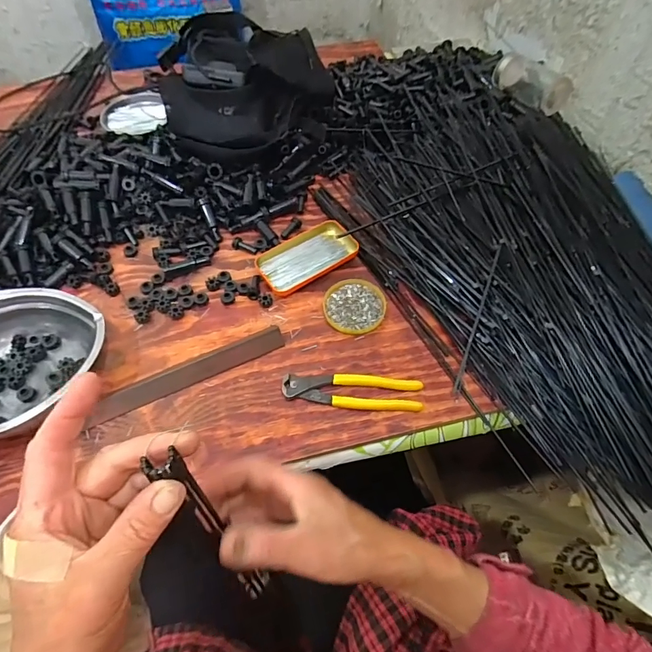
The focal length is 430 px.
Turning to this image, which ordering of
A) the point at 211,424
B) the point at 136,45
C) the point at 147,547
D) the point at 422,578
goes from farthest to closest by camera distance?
the point at 136,45, the point at 211,424, the point at 422,578, the point at 147,547

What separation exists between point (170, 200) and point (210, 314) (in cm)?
21.9

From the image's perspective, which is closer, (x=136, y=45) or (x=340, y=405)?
(x=340, y=405)

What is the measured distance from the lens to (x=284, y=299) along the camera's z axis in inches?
23.64

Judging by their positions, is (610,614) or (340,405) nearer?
(340,405)

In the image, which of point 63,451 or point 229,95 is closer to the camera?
point 63,451

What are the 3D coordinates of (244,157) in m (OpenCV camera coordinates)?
(-0.141, -0.290, 0.731)

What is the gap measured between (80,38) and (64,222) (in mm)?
1533

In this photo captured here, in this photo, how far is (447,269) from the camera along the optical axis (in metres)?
0.589

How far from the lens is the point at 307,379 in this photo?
51.9 centimetres

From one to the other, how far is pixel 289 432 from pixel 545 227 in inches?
17.38

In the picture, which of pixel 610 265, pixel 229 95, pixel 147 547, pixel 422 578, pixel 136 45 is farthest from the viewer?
pixel 136 45

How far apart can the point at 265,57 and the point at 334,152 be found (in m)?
0.181

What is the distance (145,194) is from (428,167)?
0.448m

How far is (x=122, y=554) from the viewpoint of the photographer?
0.216 meters

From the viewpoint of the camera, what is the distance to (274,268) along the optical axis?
625 millimetres

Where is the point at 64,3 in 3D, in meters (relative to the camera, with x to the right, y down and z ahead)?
(-0.964, -1.190, 1.573)

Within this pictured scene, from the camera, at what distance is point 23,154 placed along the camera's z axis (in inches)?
30.38

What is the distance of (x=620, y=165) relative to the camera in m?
0.702

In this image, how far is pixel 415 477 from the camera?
1.108 meters

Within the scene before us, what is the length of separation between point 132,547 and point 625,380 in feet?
1.795

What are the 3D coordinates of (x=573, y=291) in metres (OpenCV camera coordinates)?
(0.321, -0.045, 0.552)

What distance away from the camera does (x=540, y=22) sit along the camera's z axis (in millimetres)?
807
